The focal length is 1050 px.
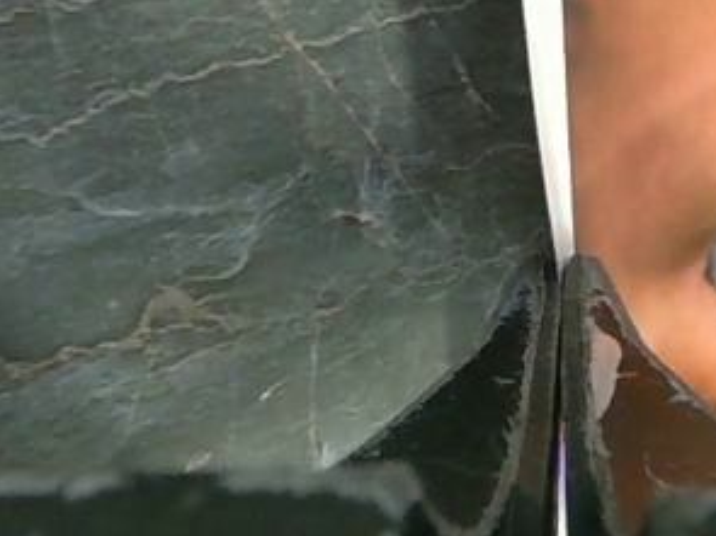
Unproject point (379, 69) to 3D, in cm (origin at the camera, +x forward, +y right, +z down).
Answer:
(13.5, 0.3, -2.6)

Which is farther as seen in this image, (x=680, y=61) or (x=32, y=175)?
(x=680, y=61)

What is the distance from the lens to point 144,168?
0.125m

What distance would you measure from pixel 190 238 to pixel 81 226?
0.50 inches

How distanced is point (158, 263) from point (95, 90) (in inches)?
0.88

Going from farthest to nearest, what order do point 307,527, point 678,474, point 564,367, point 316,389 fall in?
1. point 316,389
2. point 564,367
3. point 678,474
4. point 307,527

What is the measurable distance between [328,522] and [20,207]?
93 mm

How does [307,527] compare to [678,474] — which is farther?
[678,474]

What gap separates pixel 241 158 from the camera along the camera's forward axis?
0.429 feet

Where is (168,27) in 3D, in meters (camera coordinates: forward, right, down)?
(0.120, -0.020, -0.027)

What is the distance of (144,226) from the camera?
12.8 cm

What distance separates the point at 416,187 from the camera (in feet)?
0.475

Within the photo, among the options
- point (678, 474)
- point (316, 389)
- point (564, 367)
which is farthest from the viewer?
point (316, 389)

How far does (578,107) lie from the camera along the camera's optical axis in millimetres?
152

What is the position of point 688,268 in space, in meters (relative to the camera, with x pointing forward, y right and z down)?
(0.178, 0.058, 0.000)

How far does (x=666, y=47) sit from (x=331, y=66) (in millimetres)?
57

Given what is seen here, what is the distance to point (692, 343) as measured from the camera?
187 mm

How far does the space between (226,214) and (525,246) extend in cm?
4.9

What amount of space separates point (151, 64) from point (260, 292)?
0.109 ft

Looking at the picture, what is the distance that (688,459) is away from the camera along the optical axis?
0.255 ft

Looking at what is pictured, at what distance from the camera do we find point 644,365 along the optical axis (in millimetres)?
101

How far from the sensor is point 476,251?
15.5 cm
